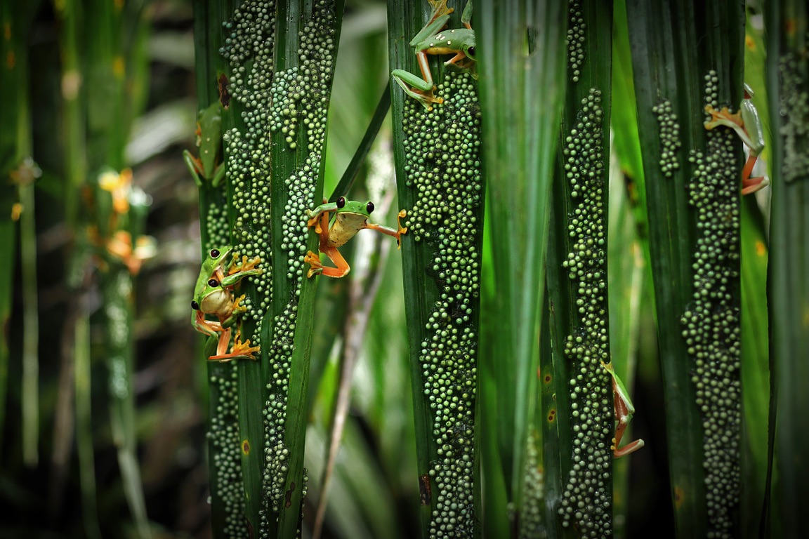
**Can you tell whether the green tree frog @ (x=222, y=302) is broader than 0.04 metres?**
No.

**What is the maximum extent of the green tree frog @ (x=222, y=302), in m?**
0.063 metres.

